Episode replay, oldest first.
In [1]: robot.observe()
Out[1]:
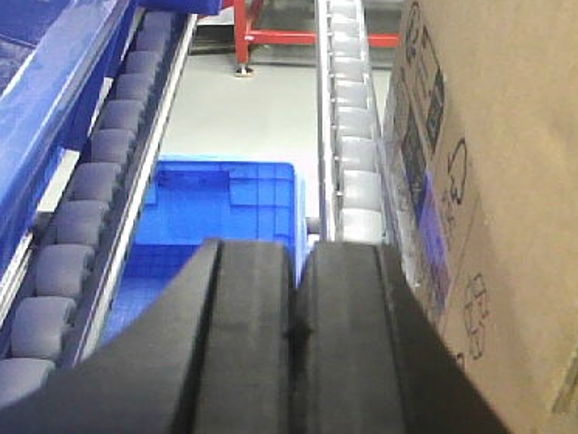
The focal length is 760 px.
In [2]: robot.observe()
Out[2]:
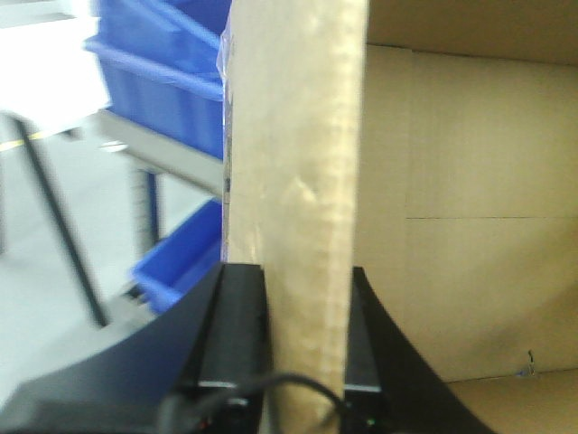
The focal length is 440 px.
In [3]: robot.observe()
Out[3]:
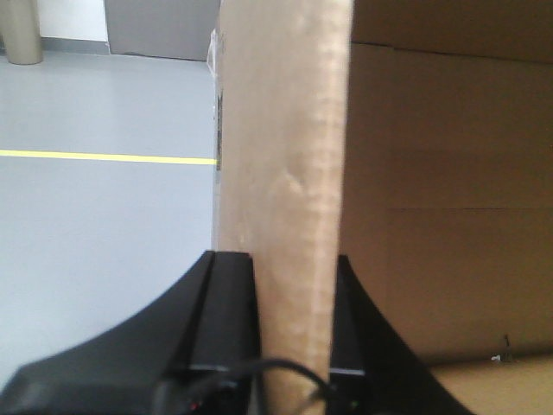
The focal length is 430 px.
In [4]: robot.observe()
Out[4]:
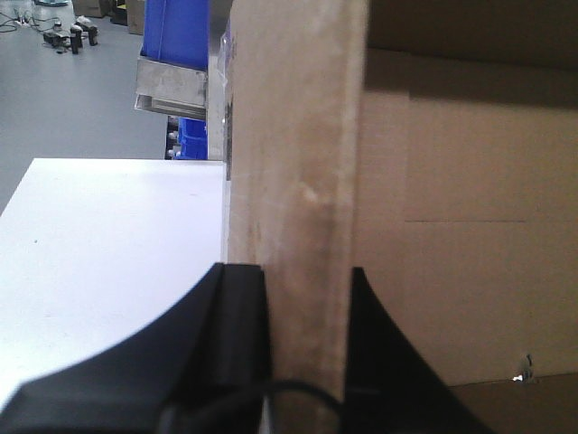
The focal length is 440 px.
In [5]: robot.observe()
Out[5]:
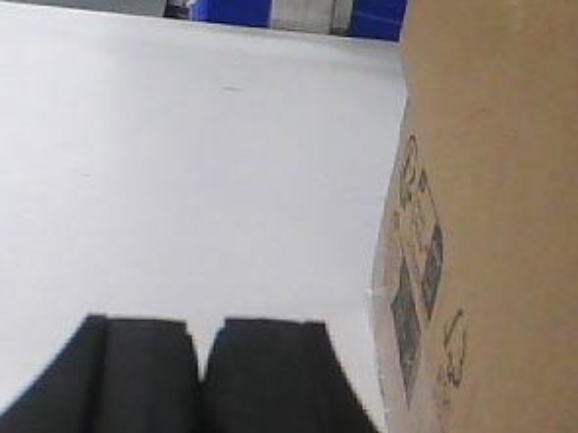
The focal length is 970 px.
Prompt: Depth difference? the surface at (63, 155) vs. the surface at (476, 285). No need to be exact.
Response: 29 centimetres

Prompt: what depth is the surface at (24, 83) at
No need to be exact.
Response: 60 centimetres

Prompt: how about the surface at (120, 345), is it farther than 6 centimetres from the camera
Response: Yes

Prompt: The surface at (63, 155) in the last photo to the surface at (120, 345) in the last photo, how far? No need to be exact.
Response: 44 centimetres

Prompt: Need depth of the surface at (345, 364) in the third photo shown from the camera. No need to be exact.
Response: 7 centimetres

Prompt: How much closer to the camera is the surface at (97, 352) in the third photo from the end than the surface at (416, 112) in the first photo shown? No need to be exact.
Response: 36 centimetres

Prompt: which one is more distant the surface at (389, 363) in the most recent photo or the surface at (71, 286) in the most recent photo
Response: The surface at (71, 286) in the most recent photo

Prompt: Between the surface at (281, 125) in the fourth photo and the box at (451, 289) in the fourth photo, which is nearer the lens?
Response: The surface at (281, 125) in the fourth photo

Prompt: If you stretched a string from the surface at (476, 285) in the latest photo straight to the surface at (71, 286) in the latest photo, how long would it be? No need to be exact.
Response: 23 centimetres

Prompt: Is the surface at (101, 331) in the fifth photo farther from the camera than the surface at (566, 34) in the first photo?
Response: No

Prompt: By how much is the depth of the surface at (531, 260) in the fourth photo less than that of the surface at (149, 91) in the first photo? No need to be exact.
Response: 16 centimetres

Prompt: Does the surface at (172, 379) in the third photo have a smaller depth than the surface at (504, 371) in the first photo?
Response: Yes

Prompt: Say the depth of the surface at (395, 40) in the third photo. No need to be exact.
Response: 32 centimetres

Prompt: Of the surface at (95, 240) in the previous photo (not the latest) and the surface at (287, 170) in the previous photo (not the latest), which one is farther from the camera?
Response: The surface at (95, 240) in the previous photo (not the latest)

